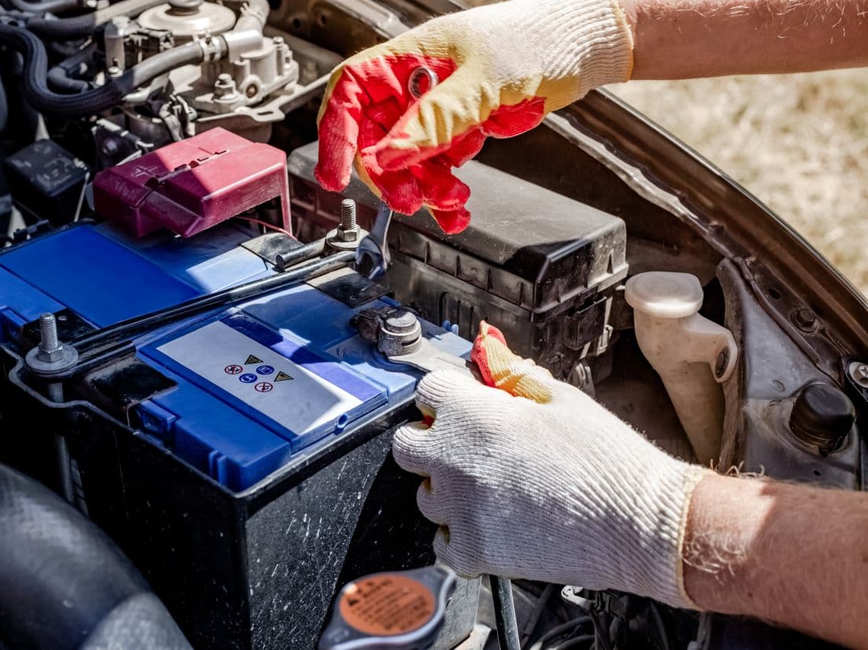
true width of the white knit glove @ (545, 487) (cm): 12
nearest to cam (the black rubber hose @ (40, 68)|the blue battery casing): blue battery casing
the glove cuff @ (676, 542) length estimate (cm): 8
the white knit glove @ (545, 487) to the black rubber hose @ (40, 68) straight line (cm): 56
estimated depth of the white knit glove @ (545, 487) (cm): 92
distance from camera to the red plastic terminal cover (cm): 107
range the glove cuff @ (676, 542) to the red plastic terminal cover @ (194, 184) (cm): 42
